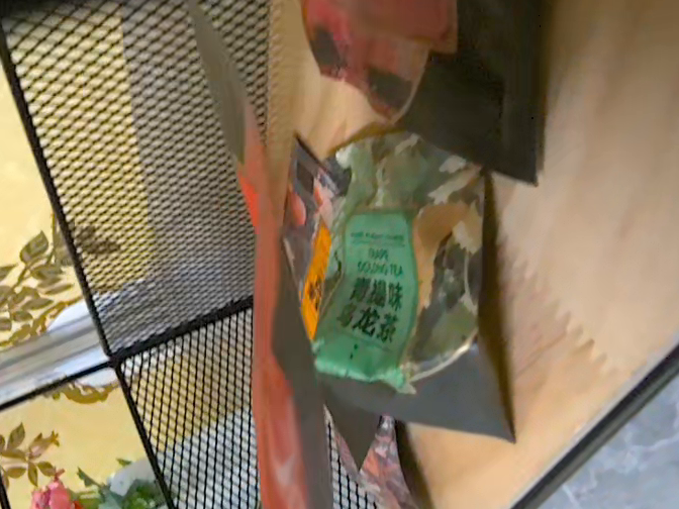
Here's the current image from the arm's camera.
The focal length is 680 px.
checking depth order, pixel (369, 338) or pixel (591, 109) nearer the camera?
Pixel (591, 109)
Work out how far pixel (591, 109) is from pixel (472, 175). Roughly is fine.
35 mm
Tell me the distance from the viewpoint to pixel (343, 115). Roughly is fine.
207 mm
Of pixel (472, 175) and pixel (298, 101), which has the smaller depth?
Pixel (472, 175)
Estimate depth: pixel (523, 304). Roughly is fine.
167 mm
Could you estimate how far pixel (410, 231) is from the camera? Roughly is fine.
177 mm
